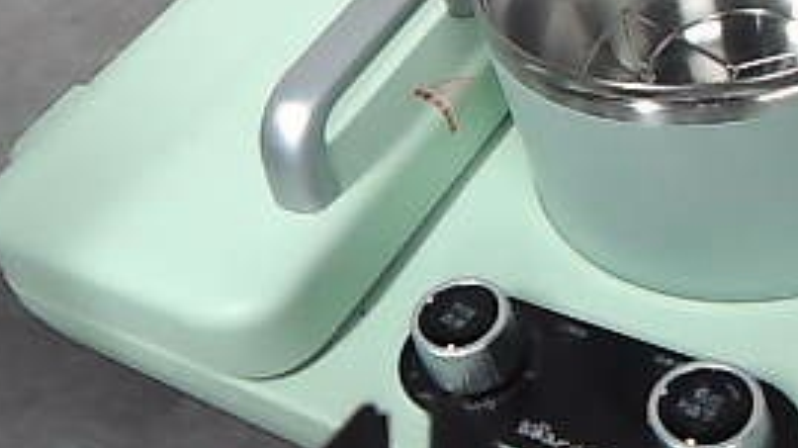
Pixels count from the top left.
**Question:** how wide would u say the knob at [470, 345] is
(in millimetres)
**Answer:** 33

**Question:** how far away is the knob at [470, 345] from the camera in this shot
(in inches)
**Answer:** 16.3

